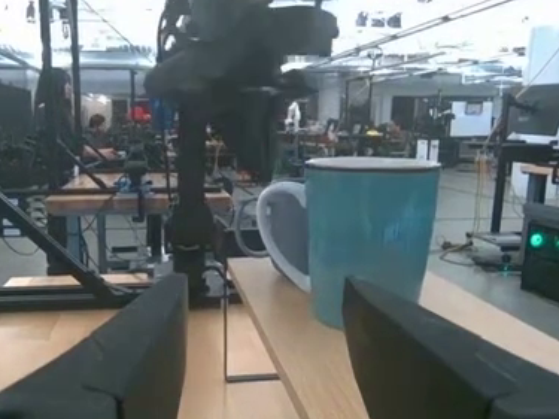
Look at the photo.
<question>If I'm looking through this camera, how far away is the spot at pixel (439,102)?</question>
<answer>approximately 230.8 inches</answer>
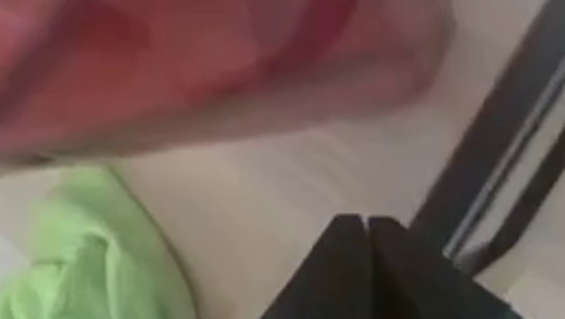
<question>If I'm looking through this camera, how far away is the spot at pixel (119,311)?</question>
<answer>approximately 14.7 inches</answer>
